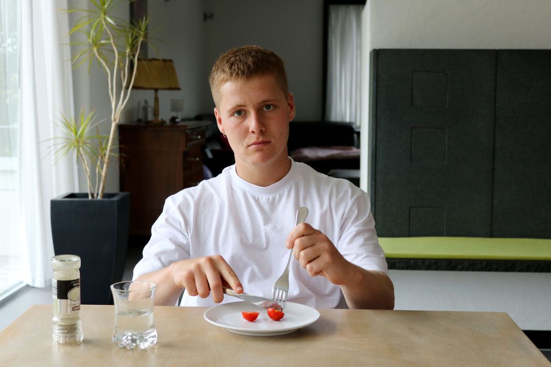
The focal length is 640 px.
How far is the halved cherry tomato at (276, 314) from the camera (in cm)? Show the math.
Edge pixels: (267, 314), (284, 314)
True span ≈ 3.1 cm
Span in pixels = 284 - 267 = 17 px
Distance from the camera = focal length * true span / span in pixels = 640 * 3.1 / 17 = 116.7 cm
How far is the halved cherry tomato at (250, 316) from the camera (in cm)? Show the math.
Edge pixels: (241, 314), (258, 314)
True span ≈ 3.1 cm
Span in pixels = 258 - 241 = 17 px
Distance from the camera = focal length * true span / span in pixels = 640 * 3.1 / 17 = 116.7 cm
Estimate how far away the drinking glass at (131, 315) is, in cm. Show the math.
Edge pixels: (131, 281), (133, 349)
True span ≈ 11.5 cm
Span in pixels = sqrt((133 - 131)^2 + (349 - 281)^2) = 68 px
Distance from the camera = focal length * true span / span in pixels = 640 * 11.5 / 68 = 108.2 cm
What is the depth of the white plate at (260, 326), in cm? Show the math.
Edge pixels: (203, 316), (319, 317)
True span ≈ 21.4 cm
Span in pixels = sqrt((319 - 203)^2 + (317 - 316)^2) = 116 px
Distance from the camera = focal length * true span / span in pixels = 640 * 21.4 / 116 = 118.1 cm
